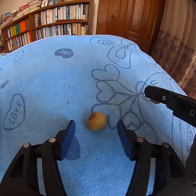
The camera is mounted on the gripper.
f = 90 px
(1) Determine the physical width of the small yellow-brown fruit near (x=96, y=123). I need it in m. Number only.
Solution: 0.025
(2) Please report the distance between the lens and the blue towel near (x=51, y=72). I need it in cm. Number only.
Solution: 19.8
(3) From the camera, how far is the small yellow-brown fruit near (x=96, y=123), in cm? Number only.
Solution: 11.8
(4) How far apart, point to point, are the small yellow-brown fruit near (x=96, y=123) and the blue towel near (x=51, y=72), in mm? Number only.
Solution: 163
